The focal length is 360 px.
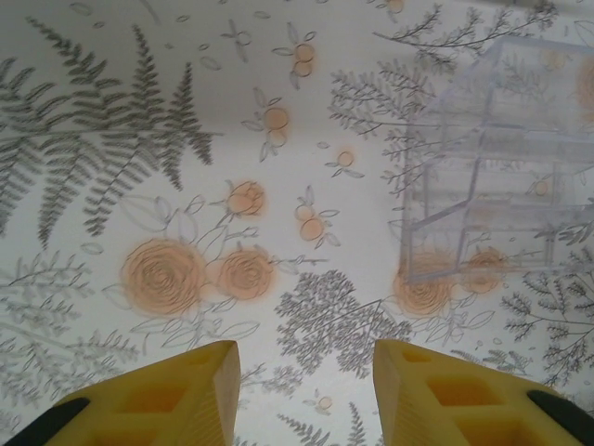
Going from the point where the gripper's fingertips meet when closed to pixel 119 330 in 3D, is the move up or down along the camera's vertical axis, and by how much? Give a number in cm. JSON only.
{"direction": "down", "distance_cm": 1.9}

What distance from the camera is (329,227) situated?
0.655 ft

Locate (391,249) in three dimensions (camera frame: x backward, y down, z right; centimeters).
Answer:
(-21.0, 1.5, 5.3)

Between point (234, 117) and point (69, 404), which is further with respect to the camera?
point (234, 117)

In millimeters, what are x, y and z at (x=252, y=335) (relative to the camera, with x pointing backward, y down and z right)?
(-196, 61, -26)

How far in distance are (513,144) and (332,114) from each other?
4.65 inches

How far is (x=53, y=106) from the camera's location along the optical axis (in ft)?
0.537

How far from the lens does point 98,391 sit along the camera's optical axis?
67mm

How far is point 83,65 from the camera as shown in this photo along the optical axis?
165 mm

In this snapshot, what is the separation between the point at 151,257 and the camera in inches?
7.09

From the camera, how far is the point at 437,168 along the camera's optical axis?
21.1 cm

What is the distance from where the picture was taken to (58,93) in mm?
164

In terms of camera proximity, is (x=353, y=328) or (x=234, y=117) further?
(x=353, y=328)

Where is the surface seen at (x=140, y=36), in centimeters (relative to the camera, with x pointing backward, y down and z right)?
(-16.9, -8.8, -7.5)

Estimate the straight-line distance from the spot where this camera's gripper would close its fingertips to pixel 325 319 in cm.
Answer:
11.3

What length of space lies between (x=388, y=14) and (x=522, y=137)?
11.2cm

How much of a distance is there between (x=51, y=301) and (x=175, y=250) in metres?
0.062

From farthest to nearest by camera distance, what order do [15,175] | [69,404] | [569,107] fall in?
[569,107] > [15,175] > [69,404]

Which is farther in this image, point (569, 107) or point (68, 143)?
point (569, 107)

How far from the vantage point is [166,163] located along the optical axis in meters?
0.177

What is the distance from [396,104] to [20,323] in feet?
0.724

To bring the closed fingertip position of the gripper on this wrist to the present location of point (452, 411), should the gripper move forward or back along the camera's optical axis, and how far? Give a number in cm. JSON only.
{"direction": "back", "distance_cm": 3.5}

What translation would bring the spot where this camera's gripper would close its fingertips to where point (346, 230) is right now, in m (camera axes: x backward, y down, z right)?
(-0.108, -0.030, 0.024)

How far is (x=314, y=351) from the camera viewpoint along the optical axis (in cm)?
20.5

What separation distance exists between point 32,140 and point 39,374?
0.112 m

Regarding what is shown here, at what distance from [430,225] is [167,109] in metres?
0.157

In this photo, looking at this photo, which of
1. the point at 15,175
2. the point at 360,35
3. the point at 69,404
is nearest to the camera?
the point at 69,404
